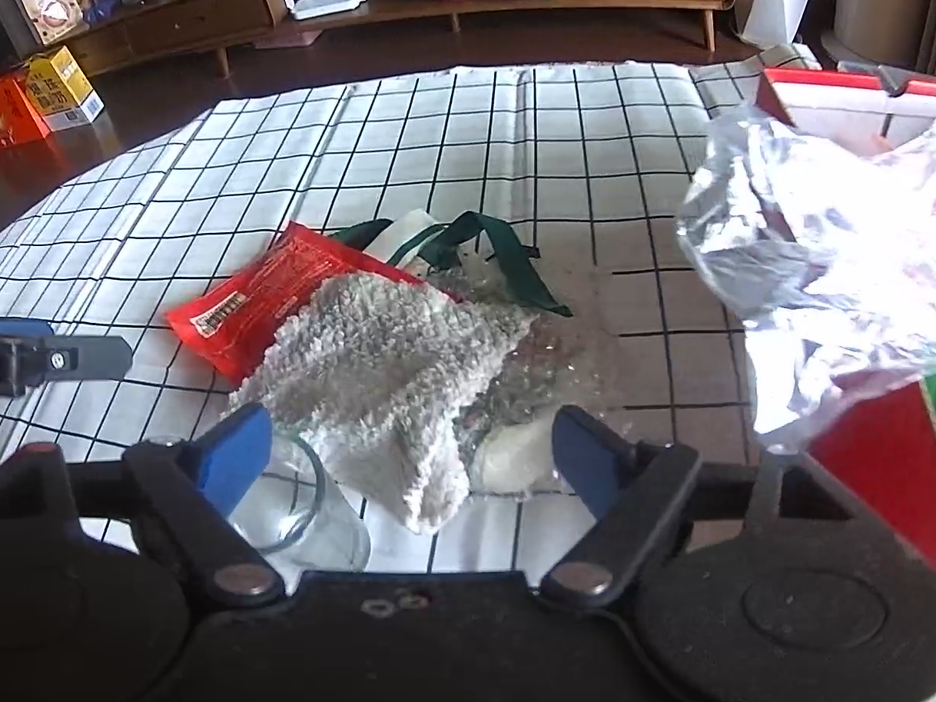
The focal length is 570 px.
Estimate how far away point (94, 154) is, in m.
1.72
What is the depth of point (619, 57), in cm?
143.9
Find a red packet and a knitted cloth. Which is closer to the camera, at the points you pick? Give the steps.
Red packet: at (267, 305), depth ≈ 34.4 cm
Knitted cloth: at (382, 356), depth ≈ 27.1 cm
Depths: 27.1 < 34.4
Closer: knitted cloth
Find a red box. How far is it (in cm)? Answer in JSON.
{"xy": [889, 448], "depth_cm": 15.0}
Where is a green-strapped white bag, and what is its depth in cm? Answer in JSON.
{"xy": [451, 240], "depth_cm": 34.3}
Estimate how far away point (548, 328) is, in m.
0.26
